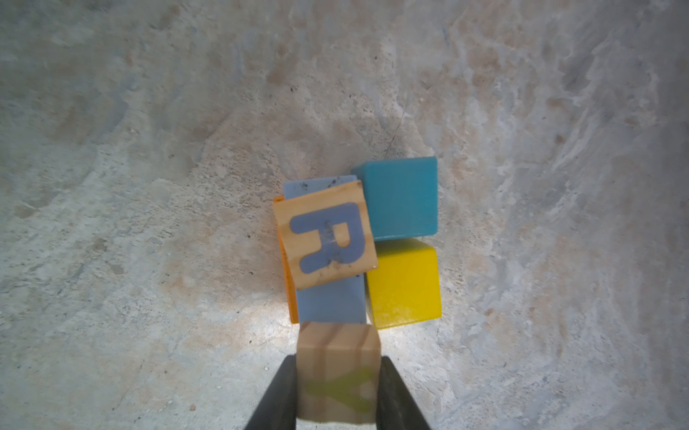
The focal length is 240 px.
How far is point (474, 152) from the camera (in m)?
0.124
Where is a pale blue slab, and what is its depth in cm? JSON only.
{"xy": [333, 302], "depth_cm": 9.9}
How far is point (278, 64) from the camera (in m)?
0.111
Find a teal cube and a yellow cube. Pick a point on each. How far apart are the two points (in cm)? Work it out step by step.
Teal cube: pixel (400, 182), depth ≈ 9.4 cm
Yellow cube: pixel (403, 284), depth ≈ 9.9 cm
Offset in the image plane ≈ 3.8 cm
Depth offset = 9.9 - 9.4 = 0.5 cm
Straight-line distance = √(offset in the image plane² + depth offset²) = √(3.8² + 0.5²) = 3.8 cm
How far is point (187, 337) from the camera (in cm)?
12.9
